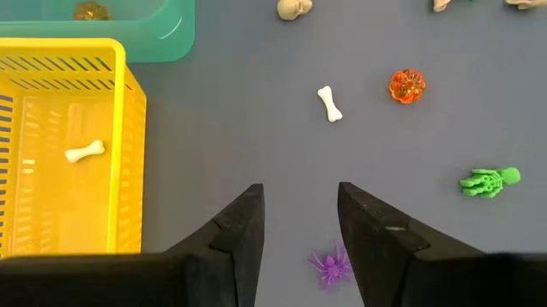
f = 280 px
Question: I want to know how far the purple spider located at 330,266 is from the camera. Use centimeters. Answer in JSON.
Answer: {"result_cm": 19.1}

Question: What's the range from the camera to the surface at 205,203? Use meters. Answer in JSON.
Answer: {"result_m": 0.195}

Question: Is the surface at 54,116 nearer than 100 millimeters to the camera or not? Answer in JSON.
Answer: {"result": false}

